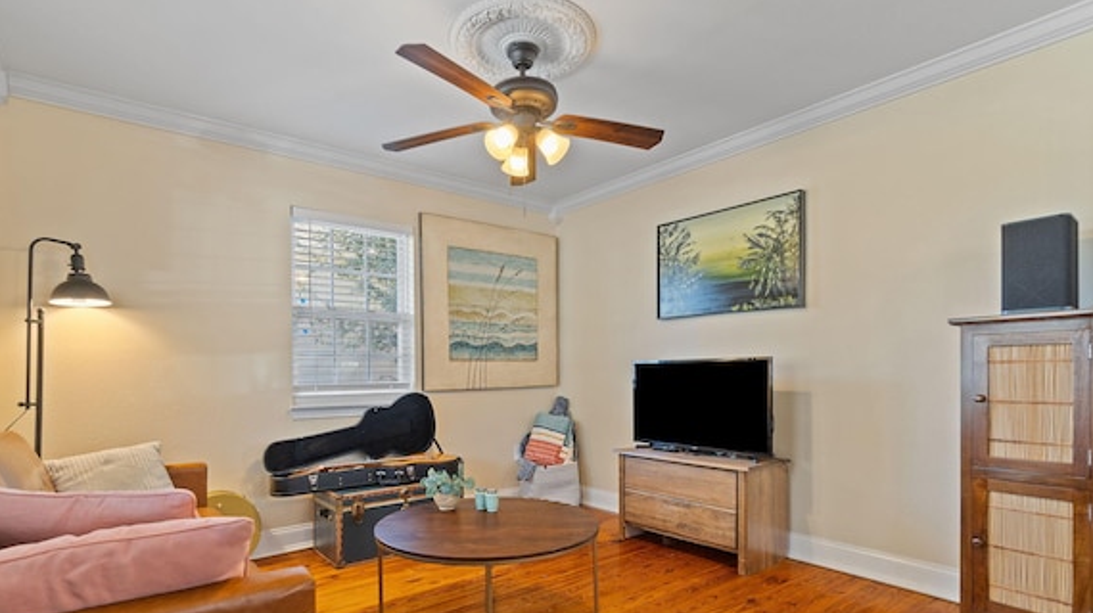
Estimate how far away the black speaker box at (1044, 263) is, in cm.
219.7
